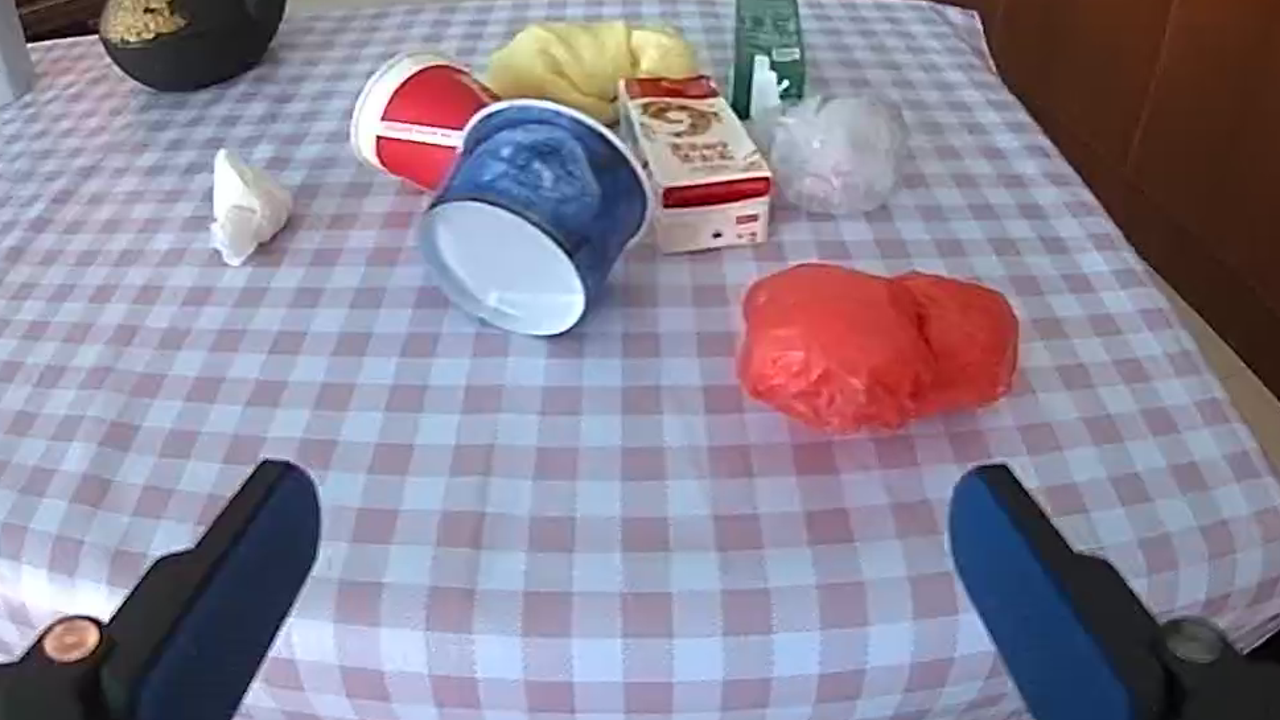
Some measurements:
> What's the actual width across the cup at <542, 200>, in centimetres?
Best guess: 7.0 centimetres.
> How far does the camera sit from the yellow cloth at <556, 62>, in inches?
Estimated at 16.6 inches.
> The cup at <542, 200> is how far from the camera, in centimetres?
Around 27.7 centimetres.
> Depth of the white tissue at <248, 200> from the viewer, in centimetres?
Approximately 35.0 centimetres.
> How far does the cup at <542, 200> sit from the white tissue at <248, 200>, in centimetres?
It's about 16.5 centimetres.
